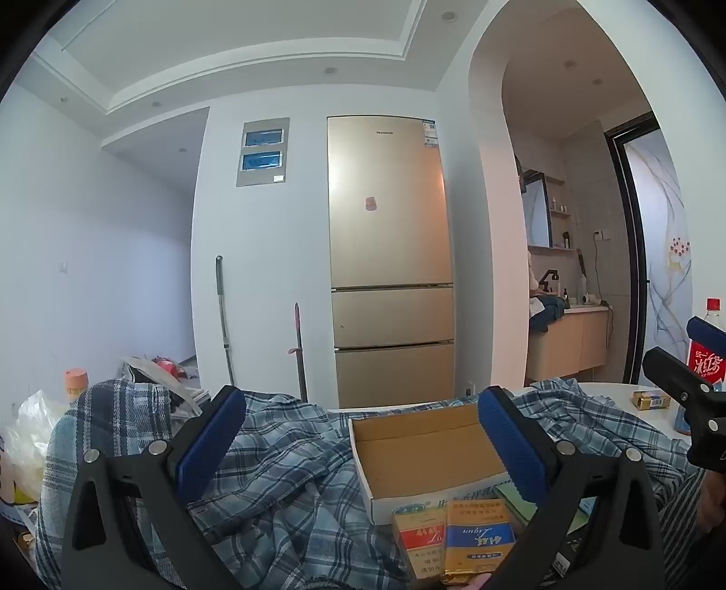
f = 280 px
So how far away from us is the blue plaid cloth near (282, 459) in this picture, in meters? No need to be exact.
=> 0.30 meters.
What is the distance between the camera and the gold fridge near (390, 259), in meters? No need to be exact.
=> 1.14 meters.
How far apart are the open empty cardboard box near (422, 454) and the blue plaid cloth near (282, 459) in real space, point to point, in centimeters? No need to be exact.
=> 19 centimeters.
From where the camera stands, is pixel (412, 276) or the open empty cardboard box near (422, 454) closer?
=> The open empty cardboard box near (422, 454).
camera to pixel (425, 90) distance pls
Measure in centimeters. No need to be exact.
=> 162 centimeters.
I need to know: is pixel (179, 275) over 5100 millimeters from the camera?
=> No.
